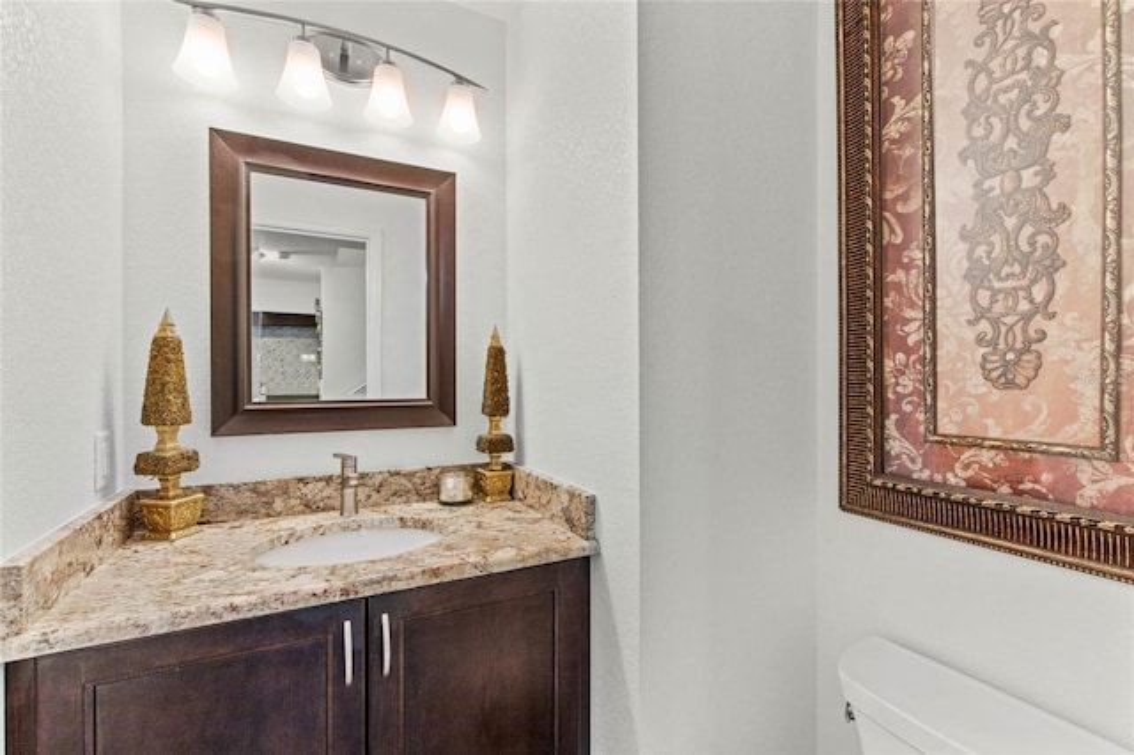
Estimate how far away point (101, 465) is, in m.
1.162
